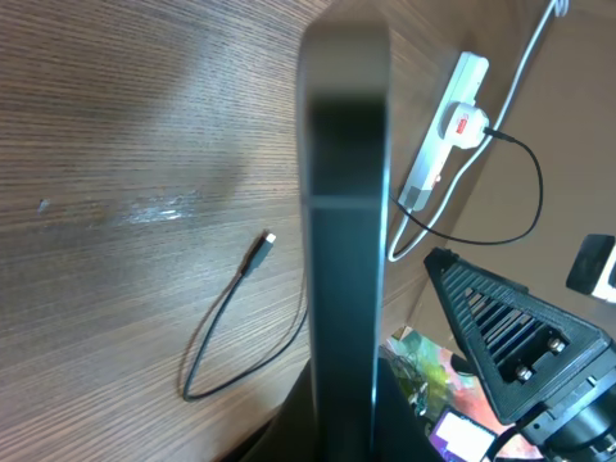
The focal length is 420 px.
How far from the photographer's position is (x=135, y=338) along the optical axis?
28.2 cm

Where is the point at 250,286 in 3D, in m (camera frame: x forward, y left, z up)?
(0.363, 0.048, -0.048)

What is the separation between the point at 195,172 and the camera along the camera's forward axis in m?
0.25

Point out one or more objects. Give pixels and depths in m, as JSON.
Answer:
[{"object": "socket", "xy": [447, 122], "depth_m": 0.489}, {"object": "phone", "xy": [347, 193], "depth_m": 0.045}]

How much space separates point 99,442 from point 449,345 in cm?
83.0

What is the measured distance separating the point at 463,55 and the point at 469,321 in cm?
38.5

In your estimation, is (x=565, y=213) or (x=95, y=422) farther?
(x=565, y=213)

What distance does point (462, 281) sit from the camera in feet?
0.70

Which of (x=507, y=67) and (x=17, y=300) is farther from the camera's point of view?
(x=507, y=67)

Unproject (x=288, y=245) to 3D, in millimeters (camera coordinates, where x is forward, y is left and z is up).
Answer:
(379, 17, -13)

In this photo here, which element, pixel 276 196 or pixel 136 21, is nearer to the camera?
pixel 136 21

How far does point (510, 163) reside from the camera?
2.694 feet

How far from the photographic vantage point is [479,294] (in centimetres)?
21.0

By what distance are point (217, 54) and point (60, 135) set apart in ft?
0.29

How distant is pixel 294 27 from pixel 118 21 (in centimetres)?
11.1

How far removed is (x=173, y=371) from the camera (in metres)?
0.34

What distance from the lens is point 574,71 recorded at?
72.5cm

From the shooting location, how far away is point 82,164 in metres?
0.20
